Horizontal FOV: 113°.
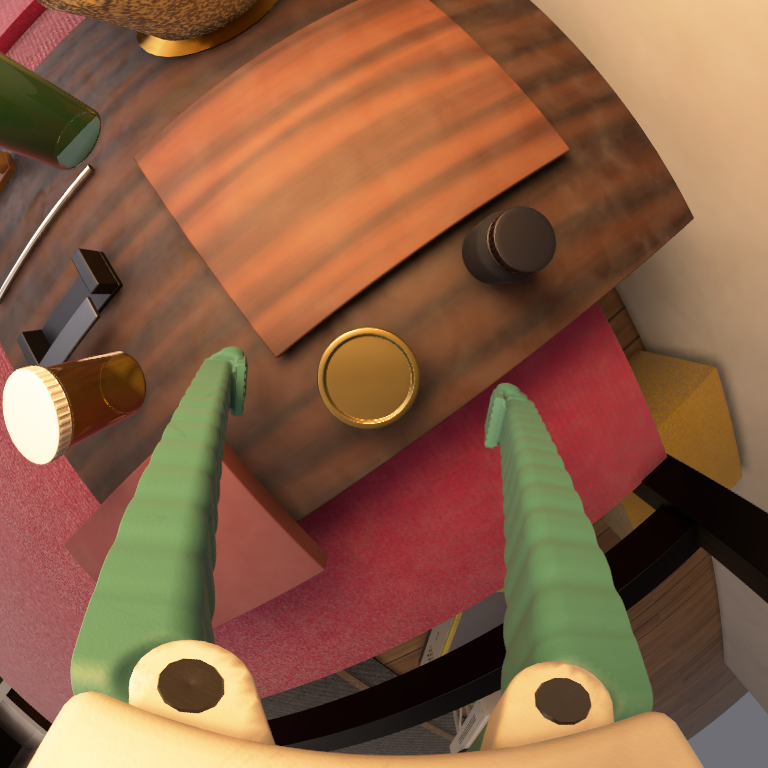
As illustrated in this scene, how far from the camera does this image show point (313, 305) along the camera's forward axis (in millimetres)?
318

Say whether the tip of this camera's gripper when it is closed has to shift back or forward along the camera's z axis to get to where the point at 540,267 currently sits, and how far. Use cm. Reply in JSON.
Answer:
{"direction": "back", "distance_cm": 5.1}

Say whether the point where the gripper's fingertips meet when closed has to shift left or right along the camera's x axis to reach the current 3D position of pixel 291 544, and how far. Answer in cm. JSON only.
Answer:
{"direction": "left", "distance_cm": 7.8}

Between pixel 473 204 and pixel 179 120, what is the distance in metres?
0.293

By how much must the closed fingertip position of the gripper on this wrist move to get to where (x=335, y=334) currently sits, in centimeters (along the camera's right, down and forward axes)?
(-3.1, -5.2, 4.0)

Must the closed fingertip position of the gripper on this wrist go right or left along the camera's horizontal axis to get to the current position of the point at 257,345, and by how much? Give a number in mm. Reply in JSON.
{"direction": "left", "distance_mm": 104}

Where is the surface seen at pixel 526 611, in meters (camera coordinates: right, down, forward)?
(0.035, 0.056, 0.079)

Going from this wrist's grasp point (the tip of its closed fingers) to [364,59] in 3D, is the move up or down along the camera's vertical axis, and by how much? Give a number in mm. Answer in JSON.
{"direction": "up", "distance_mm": 310}

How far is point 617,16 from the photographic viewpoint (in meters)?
0.380

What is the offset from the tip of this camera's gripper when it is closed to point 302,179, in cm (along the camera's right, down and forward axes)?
(-5.8, -18.3, -0.7)

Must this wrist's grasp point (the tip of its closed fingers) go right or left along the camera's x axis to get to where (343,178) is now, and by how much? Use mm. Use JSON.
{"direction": "left", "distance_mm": 22}

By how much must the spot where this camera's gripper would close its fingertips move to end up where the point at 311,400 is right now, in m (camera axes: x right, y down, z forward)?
(-0.055, 0.008, 0.051)

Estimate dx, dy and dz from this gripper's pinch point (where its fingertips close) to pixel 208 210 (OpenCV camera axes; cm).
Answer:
(-14.4, -16.2, -0.5)

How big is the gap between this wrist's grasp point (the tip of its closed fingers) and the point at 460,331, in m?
0.107

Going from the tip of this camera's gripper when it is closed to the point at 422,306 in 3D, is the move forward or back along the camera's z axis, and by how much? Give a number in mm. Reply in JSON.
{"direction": "forward", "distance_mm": 37}

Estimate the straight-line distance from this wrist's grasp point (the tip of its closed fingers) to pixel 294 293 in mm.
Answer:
106

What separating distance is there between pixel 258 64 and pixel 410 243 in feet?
0.786

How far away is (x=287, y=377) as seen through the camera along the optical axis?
13.74 inches

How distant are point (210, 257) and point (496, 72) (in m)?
0.322

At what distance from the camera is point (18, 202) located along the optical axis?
0.296 metres
